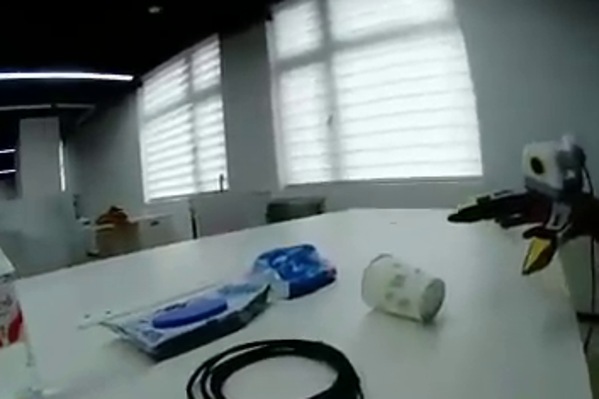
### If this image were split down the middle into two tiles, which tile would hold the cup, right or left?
right

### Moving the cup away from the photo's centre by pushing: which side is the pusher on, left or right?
left

